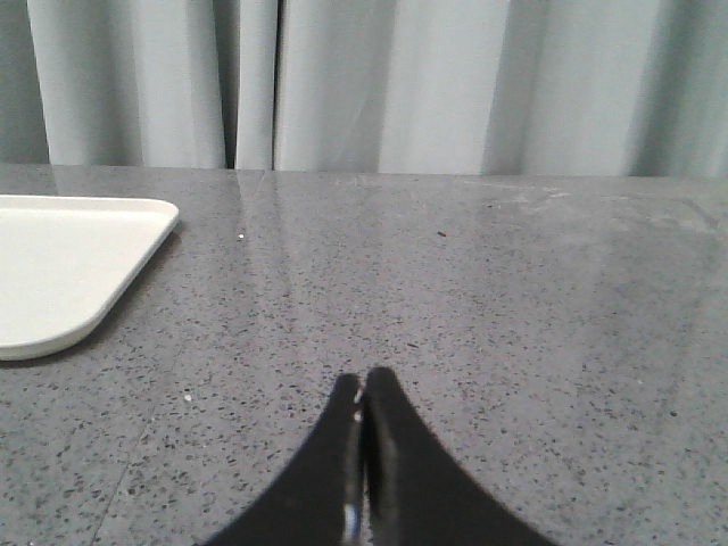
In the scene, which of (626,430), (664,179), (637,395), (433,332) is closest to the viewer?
(626,430)

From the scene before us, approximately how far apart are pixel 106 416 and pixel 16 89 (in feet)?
1.700

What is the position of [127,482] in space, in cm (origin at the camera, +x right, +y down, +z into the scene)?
(-8.6, 8.2, 20.9)

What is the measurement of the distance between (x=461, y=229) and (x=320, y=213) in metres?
0.123

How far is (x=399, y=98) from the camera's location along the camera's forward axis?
60.0cm

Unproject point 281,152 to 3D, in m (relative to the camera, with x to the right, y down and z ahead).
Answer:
(-0.086, -0.117, 0.613)

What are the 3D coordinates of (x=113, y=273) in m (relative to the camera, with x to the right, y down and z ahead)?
(-0.159, 0.009, 0.361)

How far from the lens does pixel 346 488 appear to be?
2.85 inches

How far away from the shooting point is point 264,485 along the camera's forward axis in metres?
0.210

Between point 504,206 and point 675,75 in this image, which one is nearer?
point 504,206

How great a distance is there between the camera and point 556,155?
2.082 feet

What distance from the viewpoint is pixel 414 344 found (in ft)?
0.992

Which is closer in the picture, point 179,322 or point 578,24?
point 179,322

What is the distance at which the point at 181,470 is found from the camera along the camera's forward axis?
21.6 cm

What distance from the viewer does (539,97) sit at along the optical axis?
608 millimetres

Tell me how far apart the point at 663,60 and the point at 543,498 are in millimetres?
547

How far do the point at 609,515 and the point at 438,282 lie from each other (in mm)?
190

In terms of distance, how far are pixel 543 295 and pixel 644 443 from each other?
13.4 cm

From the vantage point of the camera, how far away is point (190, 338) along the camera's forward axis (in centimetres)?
29.9

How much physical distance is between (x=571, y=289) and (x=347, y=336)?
0.526 feet

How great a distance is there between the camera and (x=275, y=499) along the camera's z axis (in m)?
0.070

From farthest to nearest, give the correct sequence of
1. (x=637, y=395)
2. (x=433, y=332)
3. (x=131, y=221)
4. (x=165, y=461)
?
(x=131, y=221) → (x=433, y=332) → (x=637, y=395) → (x=165, y=461)

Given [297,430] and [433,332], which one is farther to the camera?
[433,332]
